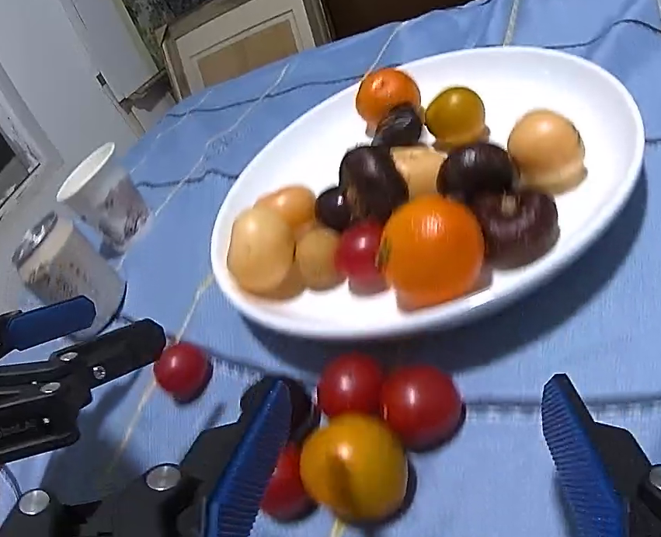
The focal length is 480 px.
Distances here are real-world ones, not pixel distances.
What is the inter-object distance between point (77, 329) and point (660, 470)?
27.5 cm

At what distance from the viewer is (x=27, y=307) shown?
0.467 meters

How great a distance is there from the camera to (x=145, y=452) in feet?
0.796

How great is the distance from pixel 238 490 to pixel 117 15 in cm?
174.4

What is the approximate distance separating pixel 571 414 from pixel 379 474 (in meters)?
0.079

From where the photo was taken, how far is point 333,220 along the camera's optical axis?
0.846ft

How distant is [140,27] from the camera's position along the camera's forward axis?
146.3 cm

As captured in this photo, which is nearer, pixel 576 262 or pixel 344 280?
pixel 576 262

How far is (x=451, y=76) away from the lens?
1.082ft

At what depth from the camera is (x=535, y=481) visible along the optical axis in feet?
0.474

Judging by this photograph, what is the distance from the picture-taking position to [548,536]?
128 millimetres

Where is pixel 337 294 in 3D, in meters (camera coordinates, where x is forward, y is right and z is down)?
(0.244, 0.003, 0.013)

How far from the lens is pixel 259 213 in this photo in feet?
0.784

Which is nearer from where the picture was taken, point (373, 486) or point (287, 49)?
point (373, 486)

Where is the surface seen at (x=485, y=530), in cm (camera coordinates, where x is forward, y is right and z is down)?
(14.1, 5.0, 9.1)

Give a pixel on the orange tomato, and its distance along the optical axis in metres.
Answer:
(355, 466), 0.150 metres

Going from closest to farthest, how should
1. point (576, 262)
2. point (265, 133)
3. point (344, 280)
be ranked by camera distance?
point (576, 262) < point (344, 280) < point (265, 133)

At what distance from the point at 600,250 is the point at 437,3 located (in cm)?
116.6
